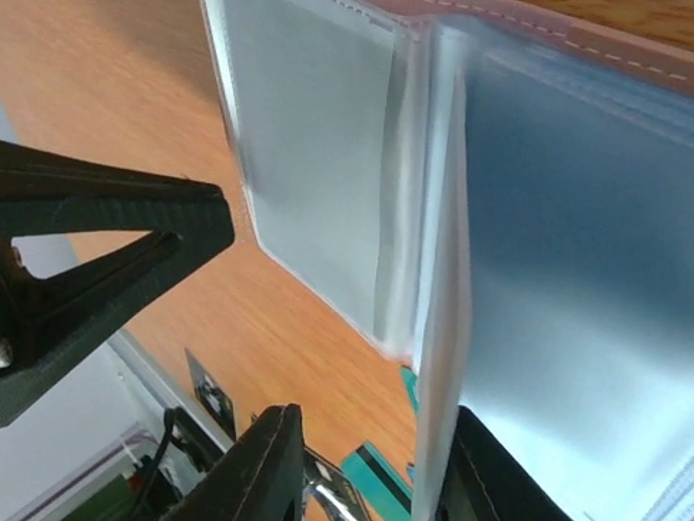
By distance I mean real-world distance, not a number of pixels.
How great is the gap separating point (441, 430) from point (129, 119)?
0.681ft

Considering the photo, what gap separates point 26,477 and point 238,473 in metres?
0.82

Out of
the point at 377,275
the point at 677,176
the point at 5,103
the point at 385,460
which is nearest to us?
the point at 677,176

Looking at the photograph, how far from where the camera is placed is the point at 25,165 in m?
0.14

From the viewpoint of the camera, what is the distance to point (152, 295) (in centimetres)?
15.5

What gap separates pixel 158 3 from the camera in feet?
0.56

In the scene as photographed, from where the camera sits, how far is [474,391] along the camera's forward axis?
0.13 metres

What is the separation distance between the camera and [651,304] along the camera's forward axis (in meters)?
0.08

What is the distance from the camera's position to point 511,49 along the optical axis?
81 millimetres

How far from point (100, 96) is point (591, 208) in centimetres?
23.4

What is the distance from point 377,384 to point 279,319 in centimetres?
5.6

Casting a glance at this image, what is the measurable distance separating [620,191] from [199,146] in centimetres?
15.7

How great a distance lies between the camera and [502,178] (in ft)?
0.30

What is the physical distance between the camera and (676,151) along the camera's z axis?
70 millimetres

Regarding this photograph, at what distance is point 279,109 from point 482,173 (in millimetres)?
55

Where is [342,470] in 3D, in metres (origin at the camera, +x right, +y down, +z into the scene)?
(-0.002, 0.101, 0.276)

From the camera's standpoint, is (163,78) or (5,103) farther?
(5,103)

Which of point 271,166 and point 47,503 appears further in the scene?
point 47,503

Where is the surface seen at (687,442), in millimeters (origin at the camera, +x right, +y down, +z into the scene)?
(57, 30, 93)

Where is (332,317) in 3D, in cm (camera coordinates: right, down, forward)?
(-0.5, 1.9, 19.5)

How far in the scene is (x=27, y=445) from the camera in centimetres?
72.1

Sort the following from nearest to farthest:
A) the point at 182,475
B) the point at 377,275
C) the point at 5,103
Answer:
the point at 377,275, the point at 5,103, the point at 182,475

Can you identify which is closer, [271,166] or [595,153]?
[595,153]
